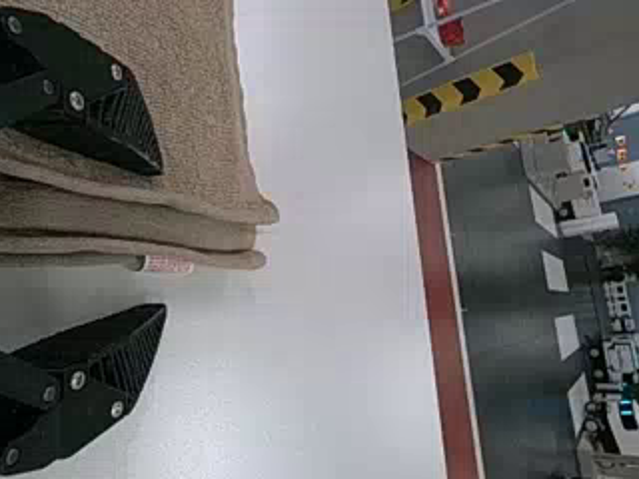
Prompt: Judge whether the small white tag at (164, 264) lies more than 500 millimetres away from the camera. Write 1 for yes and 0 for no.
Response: 0

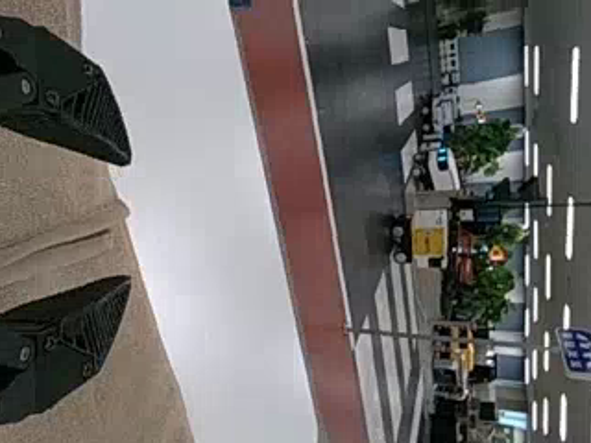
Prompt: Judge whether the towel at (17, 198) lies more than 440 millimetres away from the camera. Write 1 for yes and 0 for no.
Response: 0

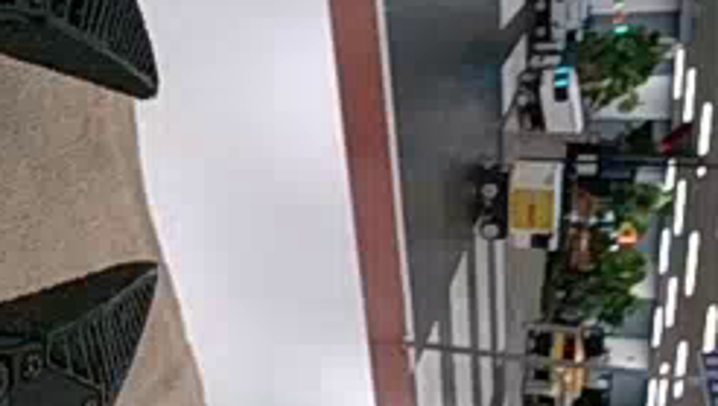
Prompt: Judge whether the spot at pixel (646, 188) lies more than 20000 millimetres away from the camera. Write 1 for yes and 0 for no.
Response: 0

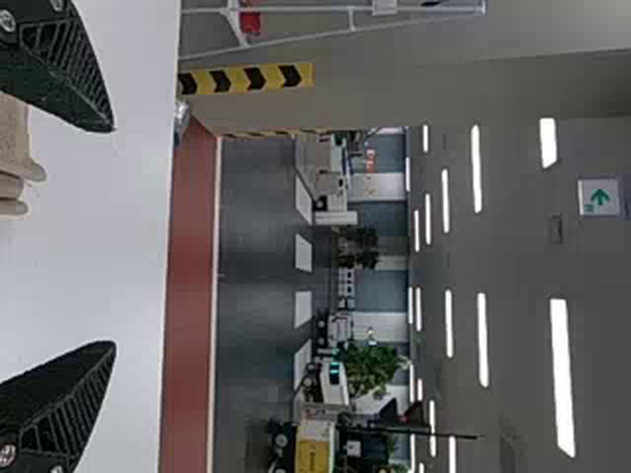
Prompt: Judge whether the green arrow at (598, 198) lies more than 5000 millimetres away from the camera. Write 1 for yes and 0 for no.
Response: 0

